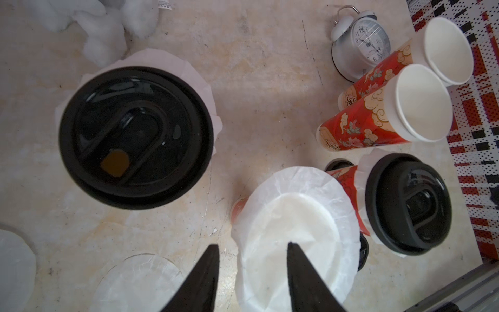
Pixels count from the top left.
Is the white alarm clock left or right of the gripper, and by how much, in millimetres? Roughly is fine.
226 millimetres to the right.
Project the fingertip-to-white alarm clock vector onto the approach axis: how long is it, in millimetres? Roughly is fine.
355 millimetres.
